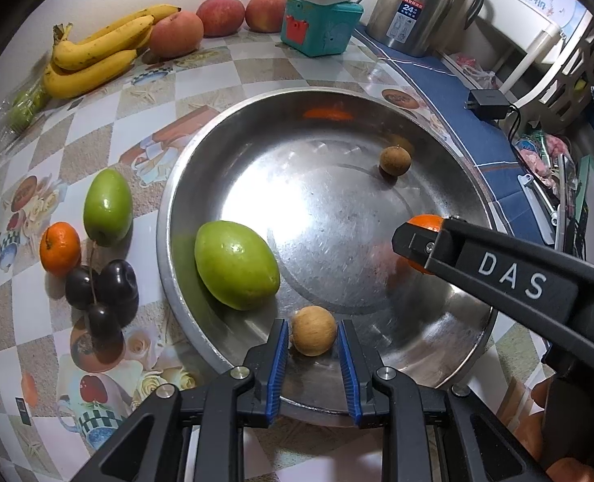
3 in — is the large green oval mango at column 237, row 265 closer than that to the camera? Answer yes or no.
no
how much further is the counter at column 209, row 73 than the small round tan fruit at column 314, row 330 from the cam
3.8 in
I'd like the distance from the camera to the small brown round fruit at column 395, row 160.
6.9 in
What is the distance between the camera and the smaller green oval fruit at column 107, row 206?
4.6 in
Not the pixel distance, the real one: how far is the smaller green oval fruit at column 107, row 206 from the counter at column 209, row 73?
7.5 in
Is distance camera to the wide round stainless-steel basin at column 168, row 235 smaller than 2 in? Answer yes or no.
no
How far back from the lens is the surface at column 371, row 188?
7.3 in
